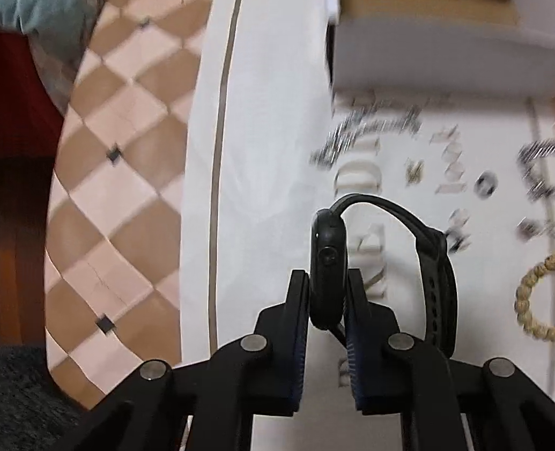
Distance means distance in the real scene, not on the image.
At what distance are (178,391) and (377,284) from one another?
15.0cm

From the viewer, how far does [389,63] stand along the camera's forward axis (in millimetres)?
200

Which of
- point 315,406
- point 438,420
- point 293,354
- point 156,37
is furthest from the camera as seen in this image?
point 156,37

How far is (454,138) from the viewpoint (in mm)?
197

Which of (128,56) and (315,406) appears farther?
(128,56)

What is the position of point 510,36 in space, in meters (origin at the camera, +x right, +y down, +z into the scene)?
(0.147, -0.120, 0.145)

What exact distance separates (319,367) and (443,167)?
0.500ft

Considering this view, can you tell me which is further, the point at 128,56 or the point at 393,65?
the point at 128,56

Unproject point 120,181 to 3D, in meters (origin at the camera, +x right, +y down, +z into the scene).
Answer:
(-0.118, -0.030, 0.224)

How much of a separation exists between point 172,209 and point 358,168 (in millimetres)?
126

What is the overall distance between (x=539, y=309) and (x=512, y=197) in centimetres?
8.5

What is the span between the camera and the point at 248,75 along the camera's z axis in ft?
0.731

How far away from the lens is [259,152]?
21.3 cm

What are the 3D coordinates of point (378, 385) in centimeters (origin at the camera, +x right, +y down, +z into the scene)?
(2.2, 3.7, 6.6)

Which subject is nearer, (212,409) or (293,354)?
(212,409)

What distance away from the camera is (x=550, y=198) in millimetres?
180

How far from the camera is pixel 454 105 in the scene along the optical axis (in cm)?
20.0

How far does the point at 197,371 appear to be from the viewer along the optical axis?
2.92 inches

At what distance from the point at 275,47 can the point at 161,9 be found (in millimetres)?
130

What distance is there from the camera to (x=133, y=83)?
0.774 ft

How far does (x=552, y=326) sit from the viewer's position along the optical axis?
0.168 metres

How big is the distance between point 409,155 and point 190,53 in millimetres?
187

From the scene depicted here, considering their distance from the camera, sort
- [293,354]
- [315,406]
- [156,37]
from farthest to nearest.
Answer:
[156,37] → [315,406] → [293,354]
